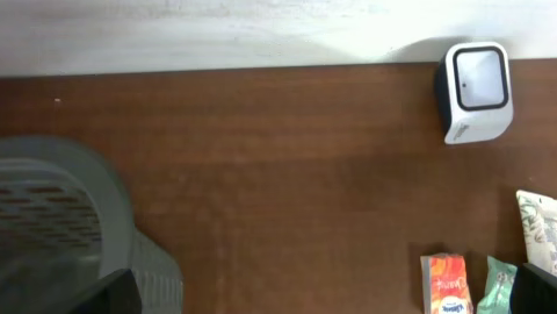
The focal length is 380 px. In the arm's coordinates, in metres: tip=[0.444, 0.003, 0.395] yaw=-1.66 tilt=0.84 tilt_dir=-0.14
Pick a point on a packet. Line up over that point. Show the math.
Packet: pixel (447, 299)
Spot straight below the gripper: (306, 300)
Error right in the image: about 0.171 m
Error up in the image: about 0.002 m
Image right, in the arm's axes = (cos(yaw), sin(yaw)) = (cos(-1.66), sin(-1.66)) = (-0.089, -0.996)
Image up, in the arm's axes = (-sin(yaw), cos(yaw)) = (0.996, -0.089)
Move = error right * image right + error up * image up = 0.171 * (-0.089, -0.996) + 0.002 * (0.996, -0.089) = (-0.013, -0.170) m
New position = tip + move = (0.444, 0.003) + (-0.013, -0.170) = (0.431, -0.167) m
Distance to move = sqrt((-0.013)^2 + (-0.170)^2) = 0.170 m
Already lined up (within 0.02 m)? 0.170 >= 0.02, so no
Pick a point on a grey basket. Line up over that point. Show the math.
Grey basket: pixel (46, 234)
Spot straight below the gripper: (306, 300)
Error right in the image: about -0.277 m
Error up in the image: about 0.060 m
Image right, in the arm's axes = (cos(yaw), sin(yaw)) = (cos(-1.66), sin(-1.66)) = (-0.089, -0.996)
Image up, in the arm's axes = (-sin(yaw), cos(yaw)) = (0.996, -0.089)
Move = error right * image right + error up * image up = -0.277 * (-0.089, -0.996) + 0.060 * (0.996, -0.089) = (0.084, 0.271) m
New position = tip + move = (0.444, 0.003) + (0.084, 0.271) = (0.528, 0.274) m
Distance to move = sqrt(0.084^2 + 0.271^2) = 0.284 m
Already lined up (within 0.02 m)? 0.284 >= 0.02, so no
